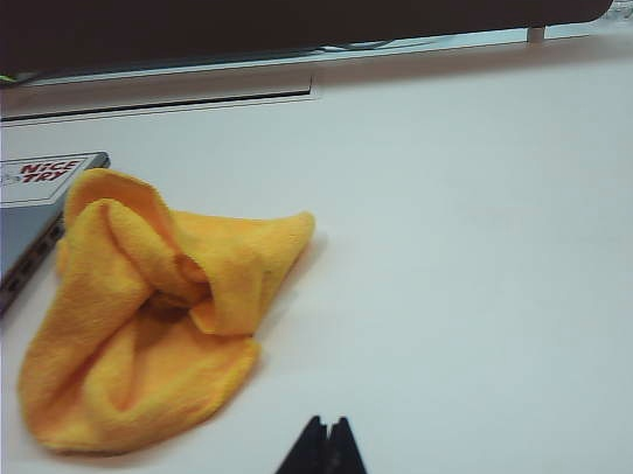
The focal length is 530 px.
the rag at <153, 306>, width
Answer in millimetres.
I'd say 104 mm.
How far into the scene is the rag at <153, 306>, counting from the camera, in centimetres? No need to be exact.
It's 31 cm away.
